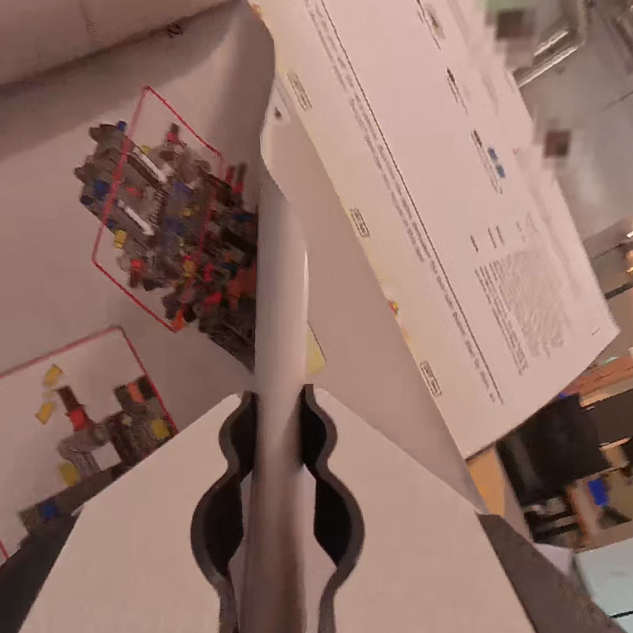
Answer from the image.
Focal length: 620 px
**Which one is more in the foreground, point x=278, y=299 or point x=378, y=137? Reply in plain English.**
I'd say point x=278, y=299.

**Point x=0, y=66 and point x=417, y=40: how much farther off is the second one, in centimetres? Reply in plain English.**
Roughly 13.9 centimeters.

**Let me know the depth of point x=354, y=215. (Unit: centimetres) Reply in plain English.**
28.5 centimeters or so.

